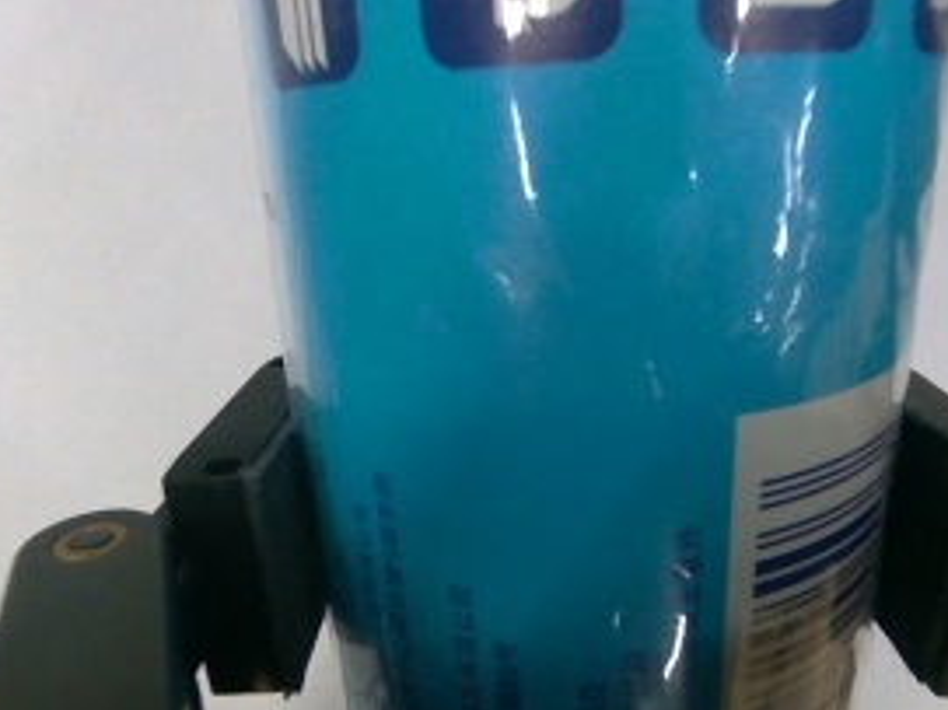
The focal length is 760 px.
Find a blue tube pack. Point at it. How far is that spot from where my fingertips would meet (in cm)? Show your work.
Where the fingertips would meet: at (565, 383), depth ~ 10.8 cm
Blue tube pack: at (599, 180), depth ~ 5.5 cm
Ahead = object depth - fingertip depth = 5.5 - 10.8 = -5.3 cm
Right of the fingertips ~ 0.0 cm
Down from the fingertips ~ -1.3 cm
Distance = sqrt(ahead**2 + right**2 + down**2) = sqrt((-5.3)**2 + 0.0**2 + (-1.3)**2) = 5.5 cm
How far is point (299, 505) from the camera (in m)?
0.083
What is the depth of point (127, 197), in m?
0.172
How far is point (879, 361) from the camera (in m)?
0.067
